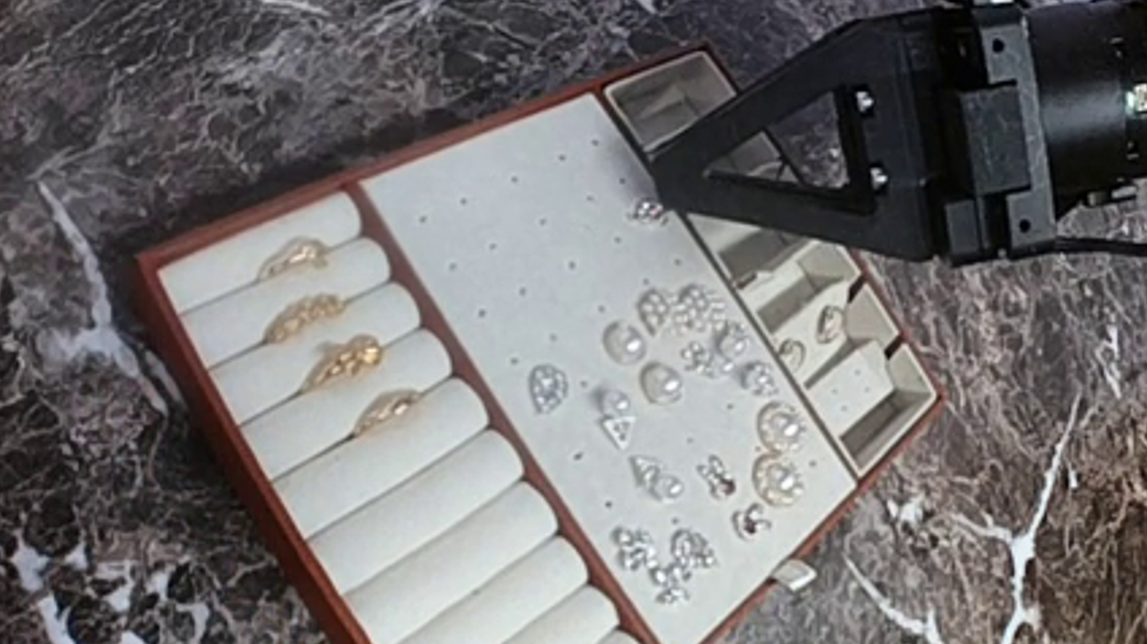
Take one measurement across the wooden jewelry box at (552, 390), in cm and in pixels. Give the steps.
Actual size: about 15.2 cm
Opposite edges: (391, 157), (721, 633)
Size in the image = sqrt((721 - 391)^2 + (633 - 157)^2) = 579 px
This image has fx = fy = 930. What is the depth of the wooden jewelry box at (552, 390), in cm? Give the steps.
Depth = focal length * actual size / size in the image = 930 * 15.2 / 579 = 24.4 cm
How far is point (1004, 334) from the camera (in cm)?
37.6
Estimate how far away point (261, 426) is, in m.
0.198
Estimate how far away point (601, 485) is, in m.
0.230
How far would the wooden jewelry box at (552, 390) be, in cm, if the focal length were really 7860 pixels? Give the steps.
Depth = focal length * actual size / size in the image = 7860 * 15.2 / 579 = 206.3 cm
